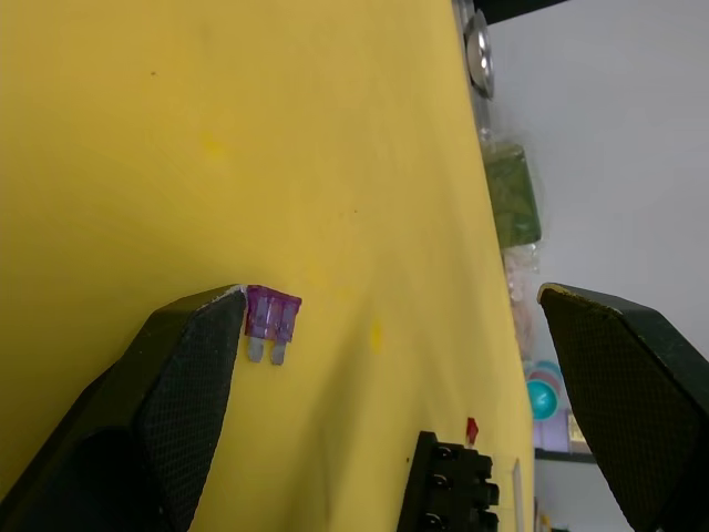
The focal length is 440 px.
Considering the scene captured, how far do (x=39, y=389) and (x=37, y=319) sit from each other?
0.035 ft

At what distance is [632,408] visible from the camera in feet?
0.23

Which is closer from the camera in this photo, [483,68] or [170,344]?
[170,344]

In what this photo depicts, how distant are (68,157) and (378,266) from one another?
13.2 centimetres

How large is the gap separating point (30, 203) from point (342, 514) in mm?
127

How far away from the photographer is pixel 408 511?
0.18m

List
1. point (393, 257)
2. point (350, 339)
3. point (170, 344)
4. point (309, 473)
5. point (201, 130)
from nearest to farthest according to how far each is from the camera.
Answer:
point (170, 344) → point (201, 130) → point (309, 473) → point (350, 339) → point (393, 257)

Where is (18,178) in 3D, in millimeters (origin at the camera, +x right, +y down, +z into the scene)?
(-53, -13, 67)

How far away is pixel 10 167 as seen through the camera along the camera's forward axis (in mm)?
66

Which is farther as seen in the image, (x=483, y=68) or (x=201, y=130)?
(x=483, y=68)

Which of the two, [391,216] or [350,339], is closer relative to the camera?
[350,339]

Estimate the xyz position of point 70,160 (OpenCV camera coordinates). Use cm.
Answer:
(-4.9, -1.8, 7.4)

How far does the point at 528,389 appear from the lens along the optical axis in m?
0.71

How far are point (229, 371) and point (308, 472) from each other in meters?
0.06

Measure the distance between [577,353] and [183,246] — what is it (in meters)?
0.08

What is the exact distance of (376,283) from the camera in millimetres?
187

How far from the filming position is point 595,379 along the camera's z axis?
7.9 centimetres

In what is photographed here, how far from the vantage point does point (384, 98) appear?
0.22 meters

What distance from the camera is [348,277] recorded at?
16.4 cm

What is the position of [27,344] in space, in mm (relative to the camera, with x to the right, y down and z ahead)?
(-50, 12, 65)

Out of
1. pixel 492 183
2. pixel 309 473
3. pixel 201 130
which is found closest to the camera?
pixel 201 130

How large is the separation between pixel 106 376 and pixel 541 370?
822mm

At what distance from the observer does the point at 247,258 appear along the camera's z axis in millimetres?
112
